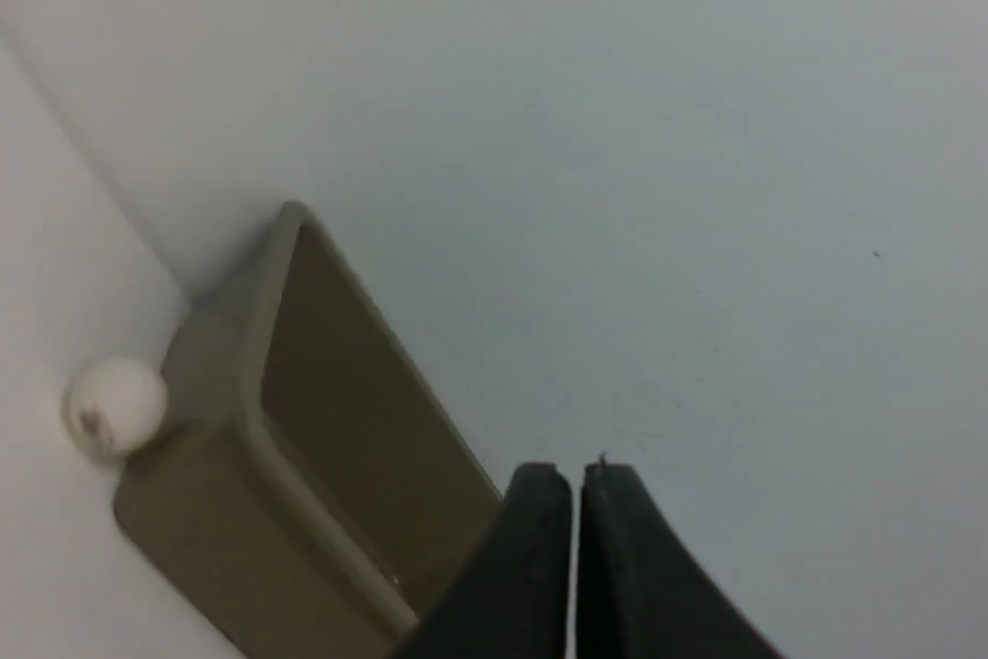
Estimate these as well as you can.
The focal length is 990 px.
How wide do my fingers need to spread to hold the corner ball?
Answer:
4.6 cm
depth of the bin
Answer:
40.8 cm
